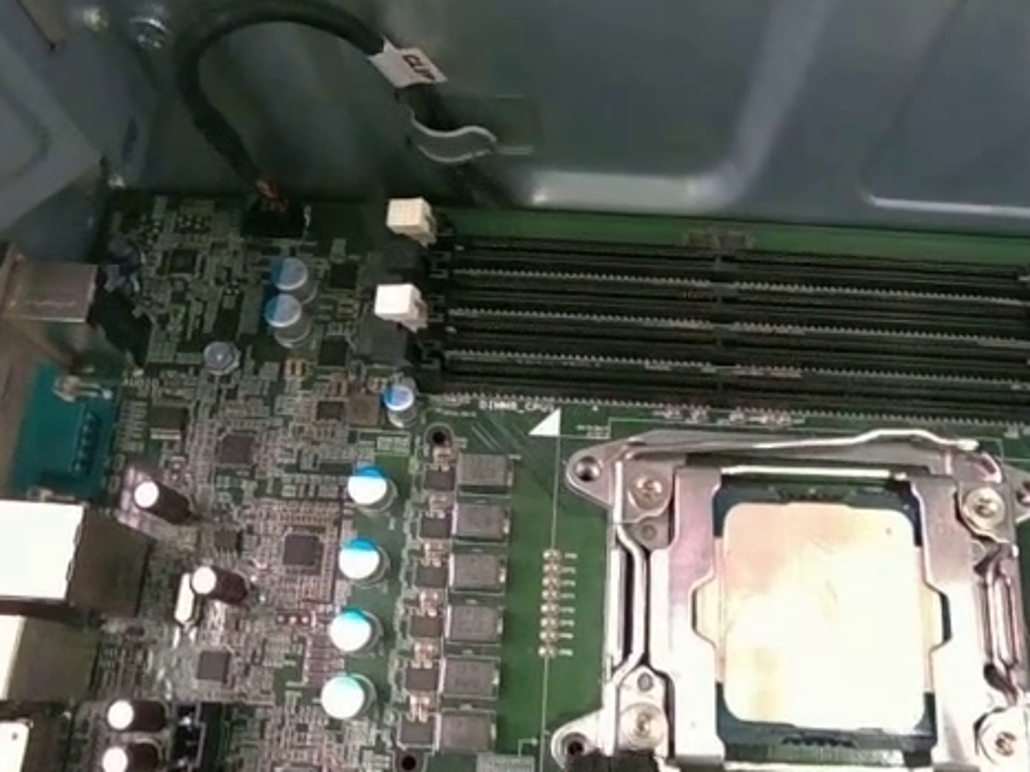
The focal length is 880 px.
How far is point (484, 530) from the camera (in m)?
0.176
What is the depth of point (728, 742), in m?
0.168
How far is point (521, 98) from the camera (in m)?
0.174
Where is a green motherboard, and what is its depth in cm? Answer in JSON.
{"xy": [512, 462], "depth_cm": 18.6}
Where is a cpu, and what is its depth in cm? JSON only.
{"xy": [823, 612], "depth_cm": 17.0}
